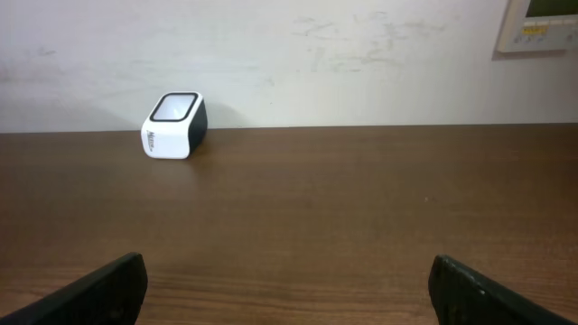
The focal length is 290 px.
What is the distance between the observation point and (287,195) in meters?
0.42

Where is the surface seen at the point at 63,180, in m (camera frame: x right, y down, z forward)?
(-0.370, 0.031, 0.483)

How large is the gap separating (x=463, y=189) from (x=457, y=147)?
13.8 centimetres

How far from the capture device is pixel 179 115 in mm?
529

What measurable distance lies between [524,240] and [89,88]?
0.79 metres

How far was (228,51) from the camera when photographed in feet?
1.89

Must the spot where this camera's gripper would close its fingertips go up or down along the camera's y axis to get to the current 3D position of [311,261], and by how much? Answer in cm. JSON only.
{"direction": "down", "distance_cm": 7.1}

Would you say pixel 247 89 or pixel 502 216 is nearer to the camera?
pixel 502 216

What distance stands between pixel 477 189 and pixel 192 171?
0.43 meters

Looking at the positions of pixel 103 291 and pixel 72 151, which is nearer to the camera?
pixel 103 291

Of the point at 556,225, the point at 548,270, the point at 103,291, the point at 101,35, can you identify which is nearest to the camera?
the point at 103,291

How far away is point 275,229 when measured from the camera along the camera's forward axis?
35.5 centimetres

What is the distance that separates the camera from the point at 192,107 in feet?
1.77

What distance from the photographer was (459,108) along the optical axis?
1.977 ft

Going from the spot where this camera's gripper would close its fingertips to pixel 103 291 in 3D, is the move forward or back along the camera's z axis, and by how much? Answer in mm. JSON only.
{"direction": "back", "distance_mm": 21}

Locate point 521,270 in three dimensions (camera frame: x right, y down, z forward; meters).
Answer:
(0.232, 0.108, 0.286)

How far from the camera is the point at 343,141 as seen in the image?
562 mm

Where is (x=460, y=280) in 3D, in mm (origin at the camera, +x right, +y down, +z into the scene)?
(47, 32, 78)

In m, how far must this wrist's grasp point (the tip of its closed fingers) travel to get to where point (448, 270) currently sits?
0.05

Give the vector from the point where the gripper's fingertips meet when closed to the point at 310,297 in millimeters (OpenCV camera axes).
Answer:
(22, 92, 177)

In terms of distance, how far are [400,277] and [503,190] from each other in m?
0.23

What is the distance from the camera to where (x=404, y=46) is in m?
0.55

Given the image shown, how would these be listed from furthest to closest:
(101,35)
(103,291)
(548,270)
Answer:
(101,35) → (548,270) → (103,291)

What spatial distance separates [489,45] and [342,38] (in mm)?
274

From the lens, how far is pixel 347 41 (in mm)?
552

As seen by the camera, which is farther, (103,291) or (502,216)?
(502,216)

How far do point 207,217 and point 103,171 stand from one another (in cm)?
24.8
